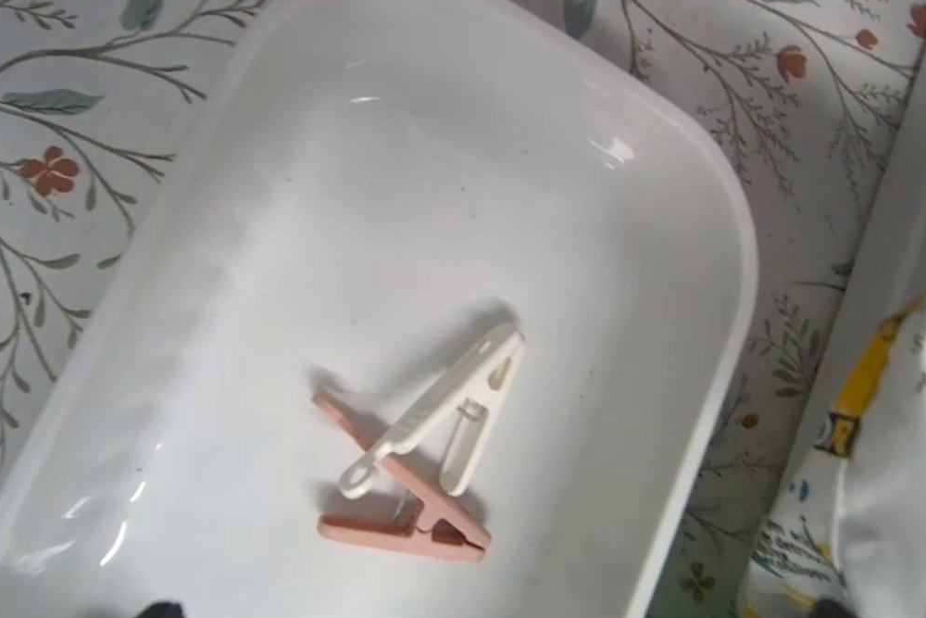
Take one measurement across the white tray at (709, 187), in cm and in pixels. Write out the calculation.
True span ≈ 16.2 cm
Edge pixels: (79, 342), (653, 588)
Span in pixels = √((653 - 79)² + (588 - 342)²) = 624 px
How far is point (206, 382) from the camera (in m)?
0.21
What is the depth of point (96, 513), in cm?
19.2
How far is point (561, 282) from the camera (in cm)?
24.1
